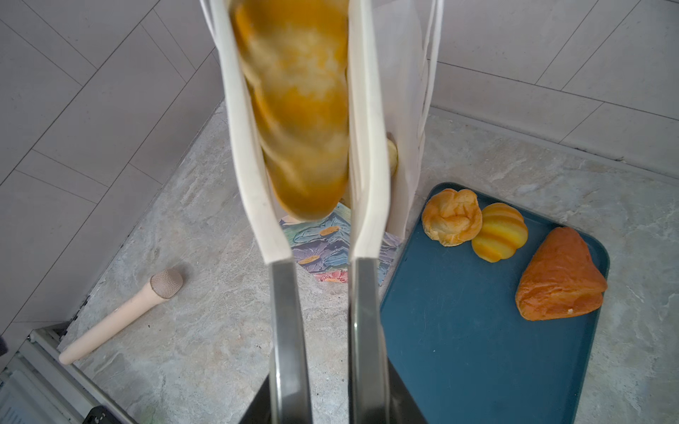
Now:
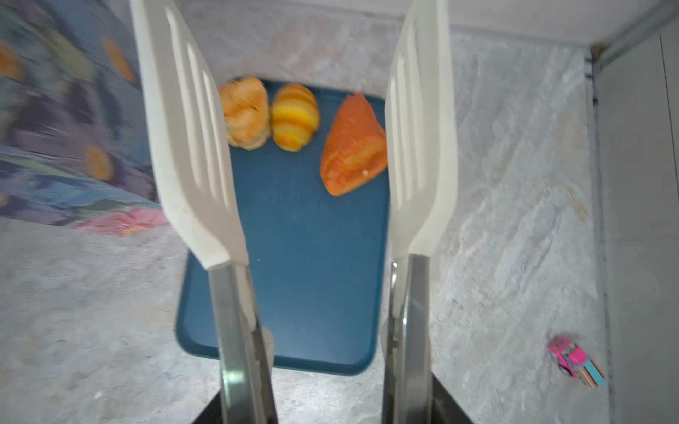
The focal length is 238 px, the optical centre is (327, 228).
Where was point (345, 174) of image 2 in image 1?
[547, 306]
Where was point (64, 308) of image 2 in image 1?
[267, 321]
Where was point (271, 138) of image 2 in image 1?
[469, 242]
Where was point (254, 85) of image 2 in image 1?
[470, 198]
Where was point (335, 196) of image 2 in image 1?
[527, 320]
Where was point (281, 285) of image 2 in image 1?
[451, 386]
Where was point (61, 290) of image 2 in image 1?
[269, 305]
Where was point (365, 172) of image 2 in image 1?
[570, 310]
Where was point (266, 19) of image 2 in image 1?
[478, 138]
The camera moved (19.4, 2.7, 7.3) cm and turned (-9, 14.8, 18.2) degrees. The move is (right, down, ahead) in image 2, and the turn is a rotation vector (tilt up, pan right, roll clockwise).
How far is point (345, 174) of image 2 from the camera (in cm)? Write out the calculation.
Same point in image 1: (547, 306)
Lens distortion: small
Corrected for the turn = (547, 306) rotated by (9, -14.8, -18.2) degrees = (457, 207)
Parallax in x = 457 − 345 = 112 px
Pixels from centre = 457 − 327 = 130 px
Depth = (focal length × move right − pixels from centre × move ahead) / parallax = (238 × 19.4 − 130 × 7.3) / 112 = (4617.2 − 949) / 112 = 3668.2 / 112 = 32.8 cm
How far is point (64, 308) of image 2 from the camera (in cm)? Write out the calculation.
Same point in image 1: (267, 321)
Lens distortion: small
Corrected for the turn = (267, 321) rotated by (9, -14.8, -18.2) degrees = (231, 311)
Parallax in x = 231 − 64 = 167 px
Pixels from centre = 231 − 327 = -96 px
Depth = (focal length × move right − pixels from centre × move ahead) / parallax = (238 × 19.4 − (-96) × 7.3) / 167 = (4617.2 − (-700.8)) / 167 = 5318 / 167 = 31.8 cm
